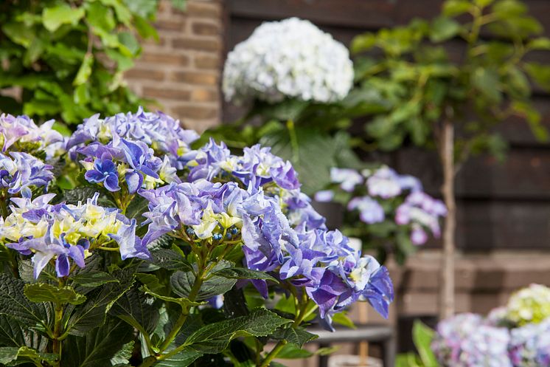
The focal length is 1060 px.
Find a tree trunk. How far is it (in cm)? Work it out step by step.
Location: (448, 224)
Endpoints: (447, 317), (448, 120)
Size in pixels = sqrt((448 - 447)^2 + (317 - 120)^2) = 197 px
Real size: about 64.1 cm
Distance = focal length * real size / size in pixels = 1060 * 64.1 / 197 = 344.9 cm
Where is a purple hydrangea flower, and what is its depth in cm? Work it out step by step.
Location: (141, 132)
Endpoints: (79, 126), (195, 139)
Size in pixels = sqrt((195 - 79)^2 + (139 - 126)^2) = 117 px
Real size: about 14.5 cm
Distance = focal length * real size / size in pixels = 1060 * 14.5 / 117 = 131.4 cm
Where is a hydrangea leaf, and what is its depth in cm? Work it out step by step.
Location: (234, 330)
Endpoints: (184, 344), (290, 320)
Size in pixels = sqrt((290 - 184)^2 + (344 - 320)^2) = 109 px
Real size: about 12.2 cm
Distance = focal length * real size / size in pixels = 1060 * 12.2 / 109 = 118.6 cm
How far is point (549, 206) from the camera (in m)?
4.05
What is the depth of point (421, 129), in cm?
355.1
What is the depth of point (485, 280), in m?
3.81
